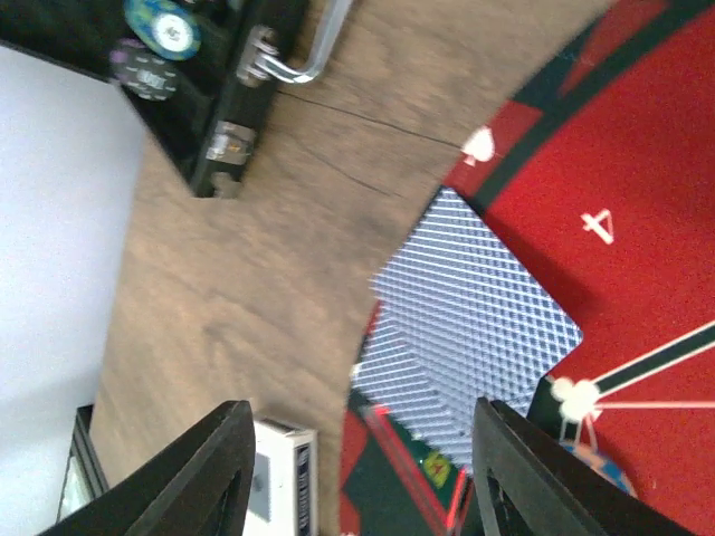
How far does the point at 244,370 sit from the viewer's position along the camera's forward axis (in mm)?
308

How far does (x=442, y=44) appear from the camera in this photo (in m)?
0.199

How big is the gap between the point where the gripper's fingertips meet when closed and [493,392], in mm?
86

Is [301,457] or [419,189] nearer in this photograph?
[419,189]

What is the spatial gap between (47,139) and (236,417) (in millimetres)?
492

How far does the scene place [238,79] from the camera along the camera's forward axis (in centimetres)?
26.4

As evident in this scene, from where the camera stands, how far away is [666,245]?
0.137 metres

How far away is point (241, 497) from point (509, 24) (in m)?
0.193

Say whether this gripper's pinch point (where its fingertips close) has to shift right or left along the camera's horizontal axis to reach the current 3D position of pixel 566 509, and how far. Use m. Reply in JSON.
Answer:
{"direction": "right", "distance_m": 0.025}

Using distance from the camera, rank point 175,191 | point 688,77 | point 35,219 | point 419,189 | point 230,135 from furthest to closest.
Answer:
point 35,219
point 175,191
point 230,135
point 419,189
point 688,77

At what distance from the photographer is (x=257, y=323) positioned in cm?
29.8

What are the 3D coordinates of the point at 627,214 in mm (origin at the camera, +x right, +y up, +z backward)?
(91, 18, -145)

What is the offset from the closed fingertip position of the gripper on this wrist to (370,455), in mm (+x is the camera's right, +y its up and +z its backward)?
(6, -61, -126)

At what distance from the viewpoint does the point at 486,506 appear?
8.4 centimetres

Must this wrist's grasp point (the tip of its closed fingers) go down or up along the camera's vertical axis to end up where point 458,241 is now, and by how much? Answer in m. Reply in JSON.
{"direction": "up", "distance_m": 0.045}

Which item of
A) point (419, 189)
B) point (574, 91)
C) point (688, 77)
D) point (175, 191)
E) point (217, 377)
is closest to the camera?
point (688, 77)

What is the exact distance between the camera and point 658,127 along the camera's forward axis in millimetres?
139

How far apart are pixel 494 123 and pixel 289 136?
142mm

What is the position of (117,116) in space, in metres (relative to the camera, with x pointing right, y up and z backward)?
(-0.262, 0.167, -0.476)

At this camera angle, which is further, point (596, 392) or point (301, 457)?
point (301, 457)

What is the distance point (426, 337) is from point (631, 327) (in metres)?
0.077

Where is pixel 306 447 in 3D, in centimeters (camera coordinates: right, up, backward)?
(-2.8, -10.2, -24.7)

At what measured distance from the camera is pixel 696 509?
131mm

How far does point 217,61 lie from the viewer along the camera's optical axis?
0.325 m

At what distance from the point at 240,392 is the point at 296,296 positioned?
94 mm

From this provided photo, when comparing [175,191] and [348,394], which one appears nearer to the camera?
[348,394]

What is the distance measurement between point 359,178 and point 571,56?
0.370 feet
